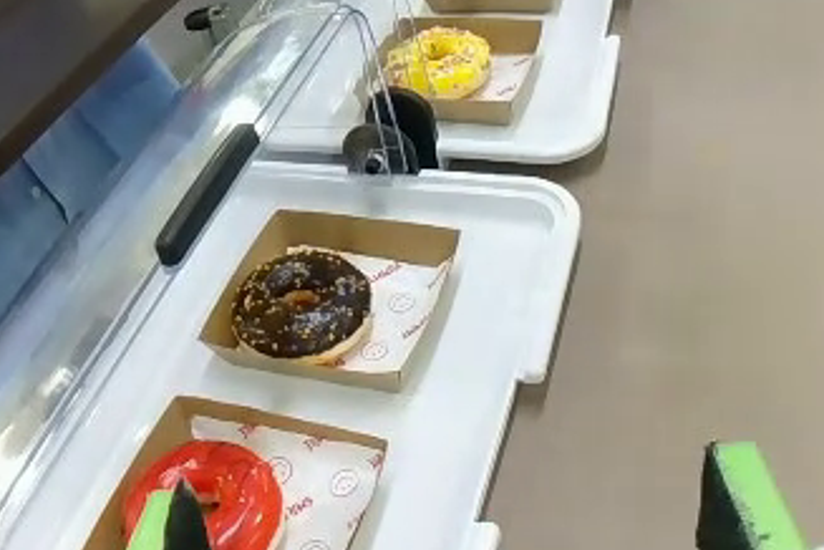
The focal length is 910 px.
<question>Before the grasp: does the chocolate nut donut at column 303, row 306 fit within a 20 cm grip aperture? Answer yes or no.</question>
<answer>yes</answer>
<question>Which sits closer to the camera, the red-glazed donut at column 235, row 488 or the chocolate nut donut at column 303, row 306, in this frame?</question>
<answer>red-glazed donut</answer>
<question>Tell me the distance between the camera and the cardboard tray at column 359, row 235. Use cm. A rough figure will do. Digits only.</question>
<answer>64</answer>
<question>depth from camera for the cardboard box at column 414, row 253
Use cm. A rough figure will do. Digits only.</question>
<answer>63</answer>
